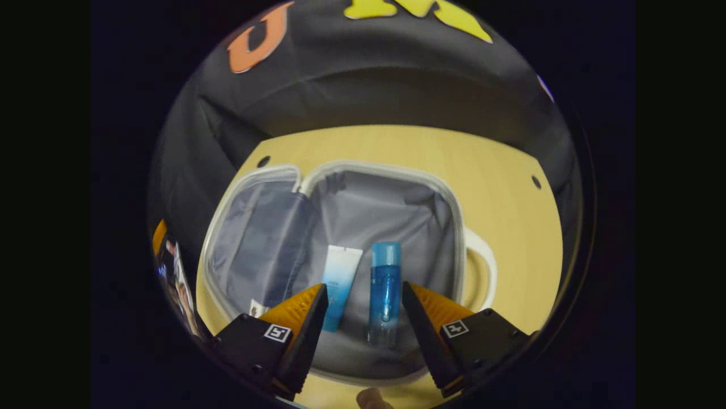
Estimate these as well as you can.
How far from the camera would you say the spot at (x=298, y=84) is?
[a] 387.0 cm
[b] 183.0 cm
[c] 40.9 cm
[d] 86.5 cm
[c] 40.9 cm
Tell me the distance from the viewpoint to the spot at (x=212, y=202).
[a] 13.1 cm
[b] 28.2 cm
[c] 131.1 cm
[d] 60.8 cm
[d] 60.8 cm
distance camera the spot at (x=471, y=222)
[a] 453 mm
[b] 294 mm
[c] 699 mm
[b] 294 mm
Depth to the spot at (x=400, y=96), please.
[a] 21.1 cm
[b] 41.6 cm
[b] 41.6 cm
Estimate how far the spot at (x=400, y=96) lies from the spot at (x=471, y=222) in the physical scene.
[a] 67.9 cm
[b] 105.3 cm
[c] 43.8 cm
[c] 43.8 cm
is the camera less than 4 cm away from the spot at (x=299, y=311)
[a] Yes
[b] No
[b] No
